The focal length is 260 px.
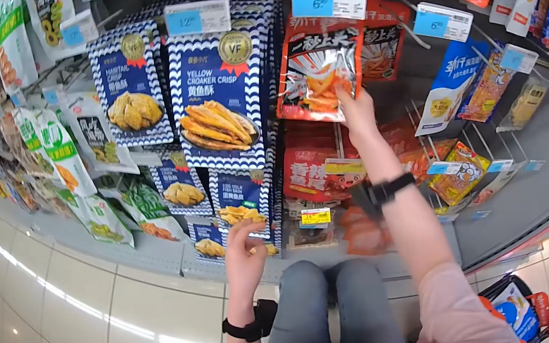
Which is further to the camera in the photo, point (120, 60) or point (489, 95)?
point (489, 95)

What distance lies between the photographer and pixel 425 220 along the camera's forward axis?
1.025 ft

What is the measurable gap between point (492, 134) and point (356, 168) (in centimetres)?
86.6

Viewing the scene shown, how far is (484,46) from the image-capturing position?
359mm

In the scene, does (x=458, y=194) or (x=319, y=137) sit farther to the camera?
(x=458, y=194)

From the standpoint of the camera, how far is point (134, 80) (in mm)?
411

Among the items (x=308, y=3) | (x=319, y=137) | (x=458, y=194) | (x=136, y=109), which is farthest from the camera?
(x=458, y=194)

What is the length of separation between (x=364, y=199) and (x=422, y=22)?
28.1 centimetres

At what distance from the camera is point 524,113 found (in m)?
0.452

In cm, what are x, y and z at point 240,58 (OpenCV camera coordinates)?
(-5.1, -15.6, 34.2)

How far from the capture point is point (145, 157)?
1.761 feet

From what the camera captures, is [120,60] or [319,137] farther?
[319,137]

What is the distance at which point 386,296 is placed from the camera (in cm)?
57.7

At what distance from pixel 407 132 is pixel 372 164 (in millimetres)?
396

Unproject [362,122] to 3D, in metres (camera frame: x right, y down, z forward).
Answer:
(0.131, -0.073, 0.373)

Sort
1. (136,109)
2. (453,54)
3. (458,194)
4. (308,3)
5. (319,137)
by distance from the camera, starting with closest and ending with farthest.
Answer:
(308,3), (453,54), (136,109), (319,137), (458,194)

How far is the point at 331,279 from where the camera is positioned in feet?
2.479

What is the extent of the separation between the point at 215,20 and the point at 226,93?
12.1cm

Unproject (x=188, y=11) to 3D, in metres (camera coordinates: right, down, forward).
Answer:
(-0.108, -0.182, 0.255)

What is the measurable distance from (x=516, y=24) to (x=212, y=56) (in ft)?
1.469

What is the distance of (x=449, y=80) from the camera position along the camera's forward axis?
389 mm

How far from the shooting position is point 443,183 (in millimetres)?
717

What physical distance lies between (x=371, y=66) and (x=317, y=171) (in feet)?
0.972
